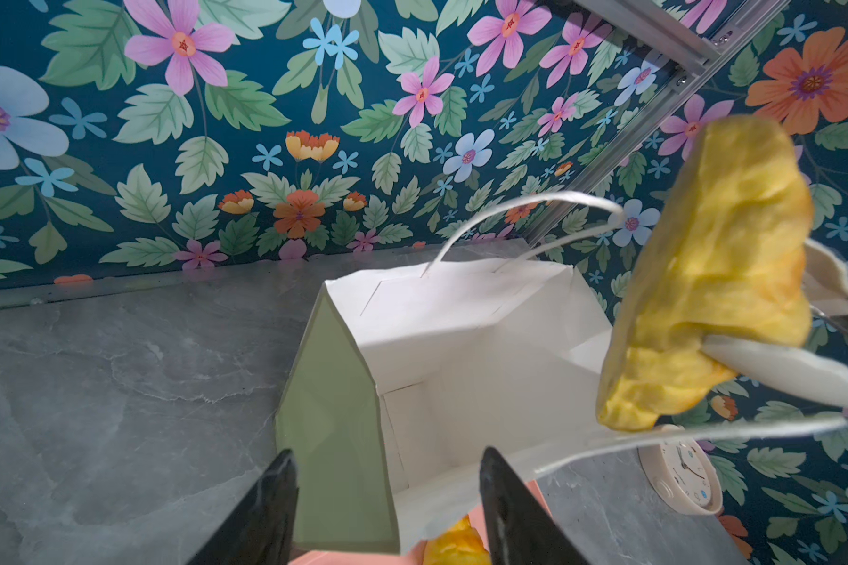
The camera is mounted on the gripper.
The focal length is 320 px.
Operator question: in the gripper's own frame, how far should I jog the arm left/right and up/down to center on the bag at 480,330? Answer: You'd move 9.2cm right and 9.1cm down.
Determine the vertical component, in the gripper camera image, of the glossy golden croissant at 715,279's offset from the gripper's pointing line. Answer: Shift 4.0cm up to line up.
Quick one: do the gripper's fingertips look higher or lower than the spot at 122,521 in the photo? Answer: In the photo, the gripper's fingertips appear higher than the spot at 122,521.
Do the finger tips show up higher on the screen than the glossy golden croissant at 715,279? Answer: No.
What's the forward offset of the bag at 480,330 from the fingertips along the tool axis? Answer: Approximately 19.9cm.
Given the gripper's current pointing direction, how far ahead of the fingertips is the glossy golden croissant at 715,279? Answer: Something like 3.6cm.
